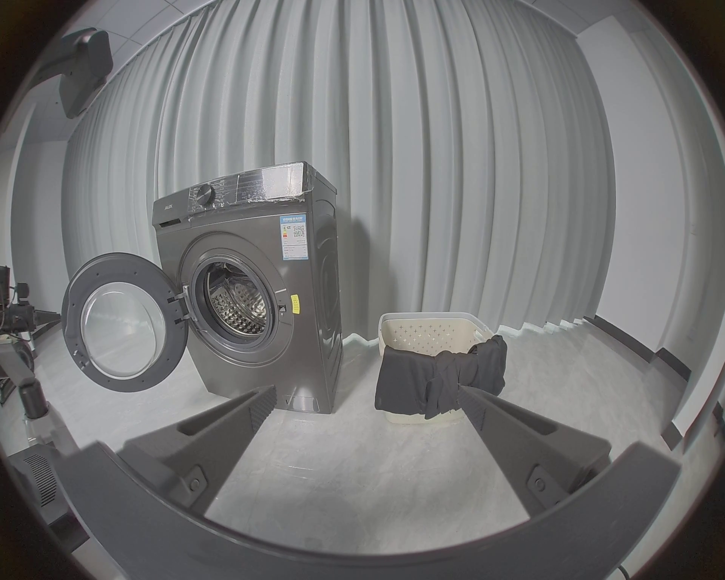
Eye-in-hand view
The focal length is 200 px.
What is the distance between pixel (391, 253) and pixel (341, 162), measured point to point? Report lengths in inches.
about 21.6 in
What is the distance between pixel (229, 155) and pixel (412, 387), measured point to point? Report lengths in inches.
about 54.4 in
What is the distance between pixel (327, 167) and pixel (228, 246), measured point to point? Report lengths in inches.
about 24.6 in
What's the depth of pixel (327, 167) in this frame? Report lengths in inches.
about 33.1 in
